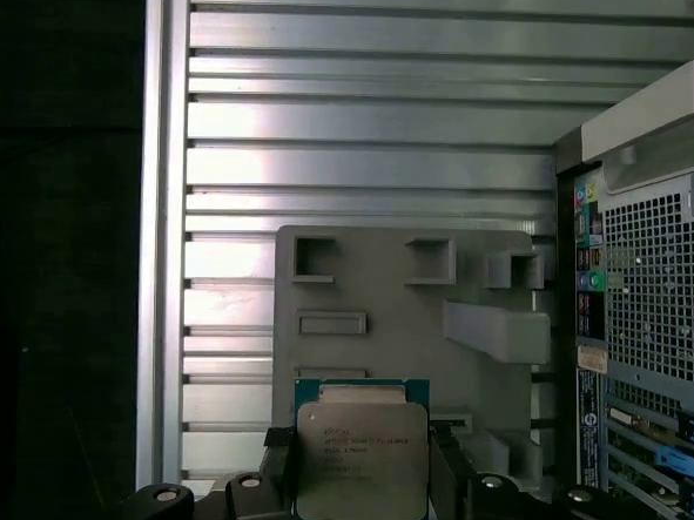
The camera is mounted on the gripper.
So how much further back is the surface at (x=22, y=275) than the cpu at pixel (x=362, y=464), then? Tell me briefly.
Around 103.1 cm deeper.
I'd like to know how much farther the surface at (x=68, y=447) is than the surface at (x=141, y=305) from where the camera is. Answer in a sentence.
The surface at (x=68, y=447) is 79.1 cm farther back.
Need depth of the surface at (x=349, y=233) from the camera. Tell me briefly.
Around 39.4 cm.
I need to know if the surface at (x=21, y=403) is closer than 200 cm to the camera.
yes
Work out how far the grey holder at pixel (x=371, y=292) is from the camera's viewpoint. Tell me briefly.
Looks like 39.2 cm.
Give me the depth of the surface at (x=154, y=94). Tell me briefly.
Close to 39.3 cm.
